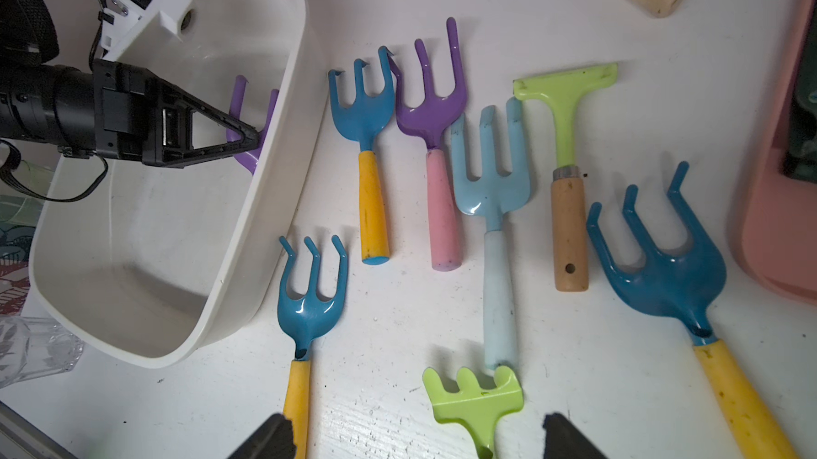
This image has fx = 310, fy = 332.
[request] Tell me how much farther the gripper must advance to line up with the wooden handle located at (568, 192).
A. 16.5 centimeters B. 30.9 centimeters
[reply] A
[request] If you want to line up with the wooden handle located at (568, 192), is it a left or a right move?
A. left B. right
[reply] B
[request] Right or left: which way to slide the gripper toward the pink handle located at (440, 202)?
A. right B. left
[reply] A
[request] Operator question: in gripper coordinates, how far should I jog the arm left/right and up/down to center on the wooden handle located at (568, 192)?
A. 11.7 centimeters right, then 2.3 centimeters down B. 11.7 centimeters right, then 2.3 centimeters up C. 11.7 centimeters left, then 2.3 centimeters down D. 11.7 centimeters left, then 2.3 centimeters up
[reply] B
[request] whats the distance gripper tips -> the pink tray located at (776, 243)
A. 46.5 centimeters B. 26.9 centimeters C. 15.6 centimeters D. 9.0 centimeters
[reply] B
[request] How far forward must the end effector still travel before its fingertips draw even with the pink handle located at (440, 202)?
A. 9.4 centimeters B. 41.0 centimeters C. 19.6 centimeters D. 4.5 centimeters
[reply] C
